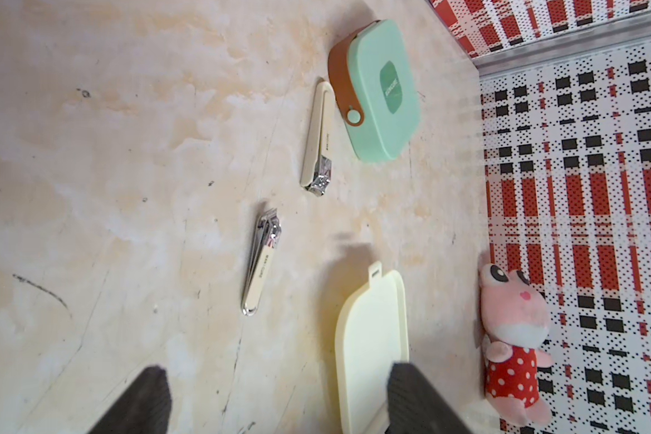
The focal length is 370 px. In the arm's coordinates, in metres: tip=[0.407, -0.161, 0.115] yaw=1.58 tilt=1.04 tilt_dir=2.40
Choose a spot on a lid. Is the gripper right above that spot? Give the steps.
Lid: at (370, 332)
Going straight down, the gripper lands at: (98, 334)
Gap right in the picture ~ 0.238 m
Gap up in the picture ~ -0.029 m
Picture right, in the arm's axes = (cos(yaw), sin(yaw)) = (cos(1.58), sin(1.58)) = (-0.009, 1.000)
Picture up, in the arm's axes = (-sin(yaw), cos(yaw)) = (-1.000, -0.009)
Move = gap right * picture right + gap up * picture up = 0.238 * (-0.009, 1.000) + (-0.029) * (-1.000, -0.009) = (0.027, 0.238) m
New position = tip + move = (0.407, -0.161) + (0.027, 0.238) = (0.434, 0.077) m
Length of the move = sqrt(0.027**2 + 0.238**2) = 0.240 m
Lined up (within 0.02 m)? 0.240 >= 0.02, so no
